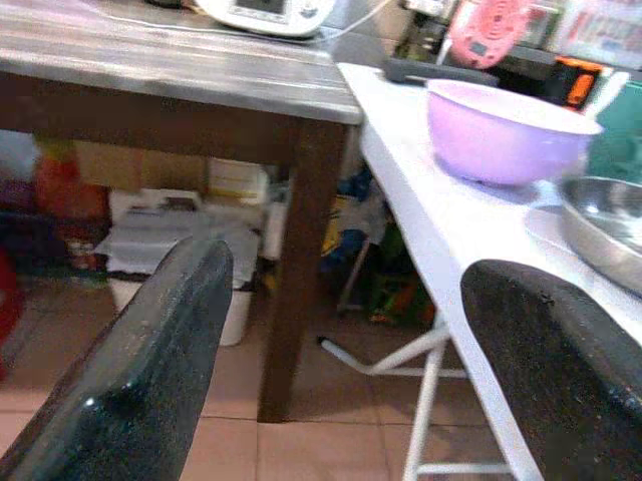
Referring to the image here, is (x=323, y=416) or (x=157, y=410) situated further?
(x=323, y=416)

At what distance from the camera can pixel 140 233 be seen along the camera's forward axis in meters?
0.912

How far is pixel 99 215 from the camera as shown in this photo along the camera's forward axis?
1.071 metres

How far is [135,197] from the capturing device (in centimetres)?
99.5

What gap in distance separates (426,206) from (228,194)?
2.785 ft

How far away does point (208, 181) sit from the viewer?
3.474ft

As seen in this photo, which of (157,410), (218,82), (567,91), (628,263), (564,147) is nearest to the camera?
(157,410)

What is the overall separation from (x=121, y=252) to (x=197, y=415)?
0.885 meters

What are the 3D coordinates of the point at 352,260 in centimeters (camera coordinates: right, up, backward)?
(7.3, -5.5, -114.3)

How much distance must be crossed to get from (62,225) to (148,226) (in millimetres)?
305

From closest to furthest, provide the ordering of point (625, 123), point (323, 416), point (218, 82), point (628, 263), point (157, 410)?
point (157, 410) < point (628, 263) < point (625, 123) < point (218, 82) < point (323, 416)

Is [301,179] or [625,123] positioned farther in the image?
[301,179]

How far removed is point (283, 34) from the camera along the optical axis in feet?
2.499

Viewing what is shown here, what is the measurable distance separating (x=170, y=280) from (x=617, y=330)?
77mm

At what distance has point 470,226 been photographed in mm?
289

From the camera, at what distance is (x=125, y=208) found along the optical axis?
3.288ft

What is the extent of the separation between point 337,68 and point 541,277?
0.647 m

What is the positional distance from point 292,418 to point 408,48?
2.946 ft

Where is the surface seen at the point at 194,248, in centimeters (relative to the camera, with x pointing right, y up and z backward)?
(-2.9, -0.2, -8.9)

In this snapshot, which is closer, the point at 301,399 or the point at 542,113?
the point at 542,113

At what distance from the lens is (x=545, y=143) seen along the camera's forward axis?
290 mm

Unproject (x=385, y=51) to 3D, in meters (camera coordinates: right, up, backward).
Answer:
(0.164, 0.522, -1.124)

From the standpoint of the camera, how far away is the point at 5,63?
40.5 cm
